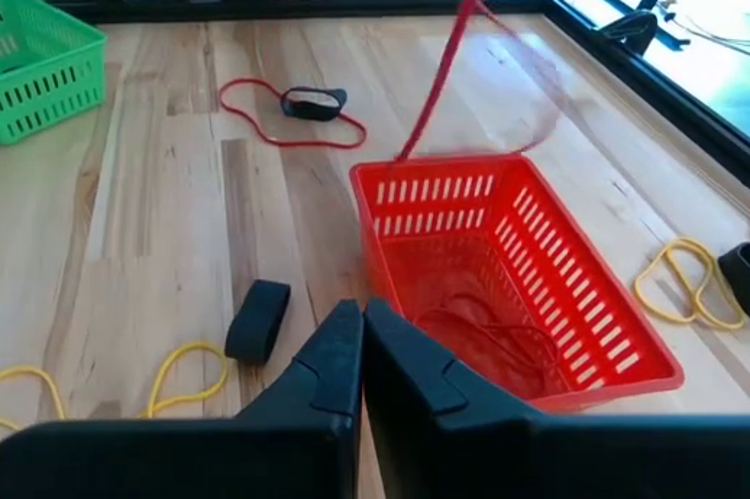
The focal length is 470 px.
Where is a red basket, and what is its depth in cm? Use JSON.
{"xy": [472, 232], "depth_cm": 31.3}
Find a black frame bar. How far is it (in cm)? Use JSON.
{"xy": [736, 151], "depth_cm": 37.9}
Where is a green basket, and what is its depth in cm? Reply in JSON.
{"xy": [2, 52], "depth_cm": 43.2}
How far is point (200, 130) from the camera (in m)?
0.381
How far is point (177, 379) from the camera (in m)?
0.238
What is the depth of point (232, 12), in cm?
52.0
